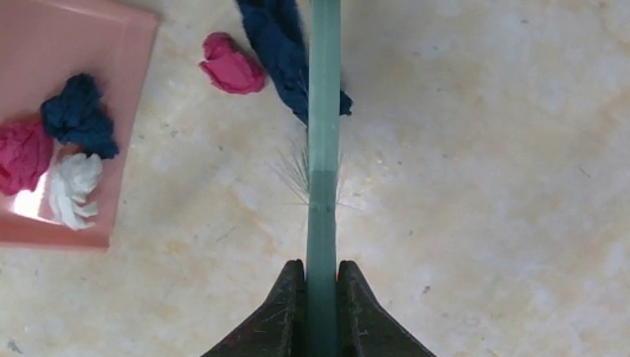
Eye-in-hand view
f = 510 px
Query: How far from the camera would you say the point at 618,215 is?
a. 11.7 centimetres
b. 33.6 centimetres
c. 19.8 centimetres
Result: b
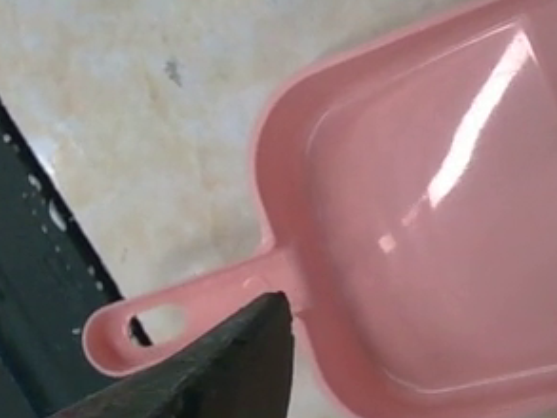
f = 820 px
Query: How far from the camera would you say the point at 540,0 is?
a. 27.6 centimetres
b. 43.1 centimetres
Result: a
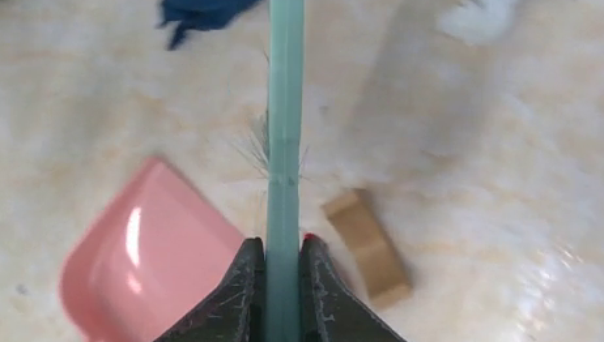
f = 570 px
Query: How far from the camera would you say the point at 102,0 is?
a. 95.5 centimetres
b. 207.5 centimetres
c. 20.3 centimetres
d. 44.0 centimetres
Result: d
